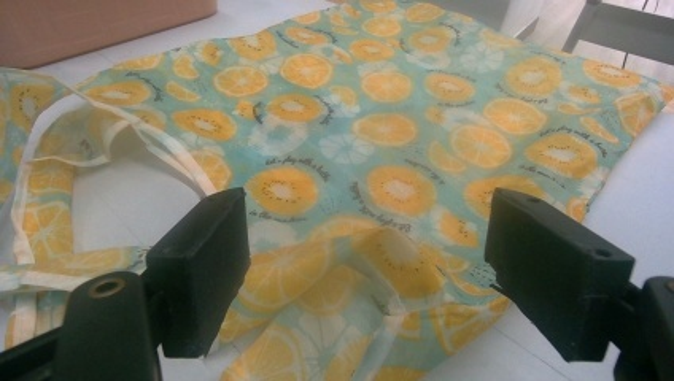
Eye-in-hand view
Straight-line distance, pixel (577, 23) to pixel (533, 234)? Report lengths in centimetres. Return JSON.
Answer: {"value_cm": 176}
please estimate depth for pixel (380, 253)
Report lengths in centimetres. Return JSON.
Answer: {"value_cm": 16}
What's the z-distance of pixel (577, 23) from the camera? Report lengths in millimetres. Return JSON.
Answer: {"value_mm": 1397}
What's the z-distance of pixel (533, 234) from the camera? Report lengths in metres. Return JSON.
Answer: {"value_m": 0.08}
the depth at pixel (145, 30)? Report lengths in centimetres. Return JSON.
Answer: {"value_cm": 40}
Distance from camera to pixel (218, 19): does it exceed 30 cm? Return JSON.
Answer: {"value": true}
